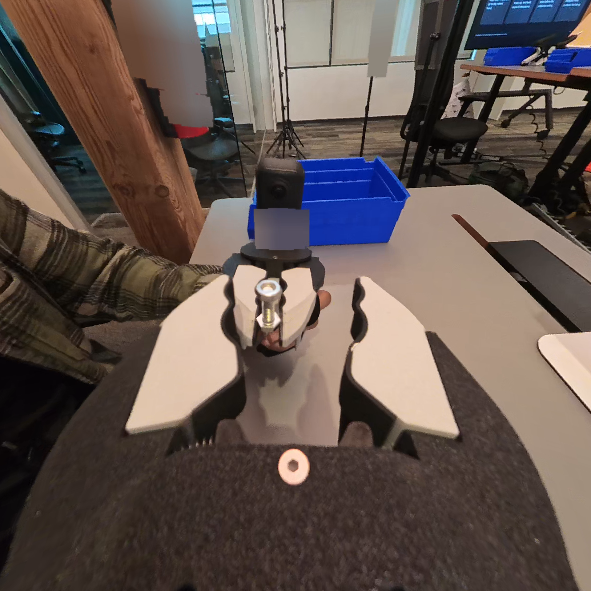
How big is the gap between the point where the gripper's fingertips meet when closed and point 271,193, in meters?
0.127

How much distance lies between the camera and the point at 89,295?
14.38 inches

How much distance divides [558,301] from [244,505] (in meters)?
0.540

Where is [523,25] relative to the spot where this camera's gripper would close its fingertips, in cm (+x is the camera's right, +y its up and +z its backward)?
(251.3, 296.9, -259.4)

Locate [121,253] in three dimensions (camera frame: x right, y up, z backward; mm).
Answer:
(-265, 64, -378)

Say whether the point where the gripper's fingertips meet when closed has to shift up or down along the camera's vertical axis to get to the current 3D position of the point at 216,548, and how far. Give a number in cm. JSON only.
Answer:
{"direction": "down", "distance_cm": 4.9}

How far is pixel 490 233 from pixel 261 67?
4.595 meters

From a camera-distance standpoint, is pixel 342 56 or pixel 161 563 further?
pixel 342 56

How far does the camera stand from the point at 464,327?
1.180 ft

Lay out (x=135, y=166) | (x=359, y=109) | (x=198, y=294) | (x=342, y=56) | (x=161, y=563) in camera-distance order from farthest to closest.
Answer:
(x=359, y=109), (x=342, y=56), (x=135, y=166), (x=198, y=294), (x=161, y=563)

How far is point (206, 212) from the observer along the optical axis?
7.074 feet

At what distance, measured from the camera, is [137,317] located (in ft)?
1.260

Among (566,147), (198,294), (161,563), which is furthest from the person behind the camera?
(566,147)

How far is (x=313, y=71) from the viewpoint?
155.19 inches

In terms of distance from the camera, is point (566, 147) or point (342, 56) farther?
point (342, 56)

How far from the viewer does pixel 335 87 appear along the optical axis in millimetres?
4090

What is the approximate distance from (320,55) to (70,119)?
474.3cm

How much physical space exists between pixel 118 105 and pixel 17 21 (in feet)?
0.568

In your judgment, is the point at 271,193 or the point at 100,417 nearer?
the point at 100,417

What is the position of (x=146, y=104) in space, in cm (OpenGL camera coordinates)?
(-34.0, 43.5, -56.6)

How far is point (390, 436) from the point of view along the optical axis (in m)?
0.064

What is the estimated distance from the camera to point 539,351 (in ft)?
1.070

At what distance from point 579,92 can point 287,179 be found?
6.871 m

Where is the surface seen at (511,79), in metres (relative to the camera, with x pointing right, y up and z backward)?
(3.175, 3.184, -3.651)

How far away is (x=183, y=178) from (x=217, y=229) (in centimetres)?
30.9

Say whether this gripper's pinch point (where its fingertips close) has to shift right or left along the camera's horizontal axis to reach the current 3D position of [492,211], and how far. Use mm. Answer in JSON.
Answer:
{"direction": "right", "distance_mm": 468}

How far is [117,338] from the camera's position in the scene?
1253 mm
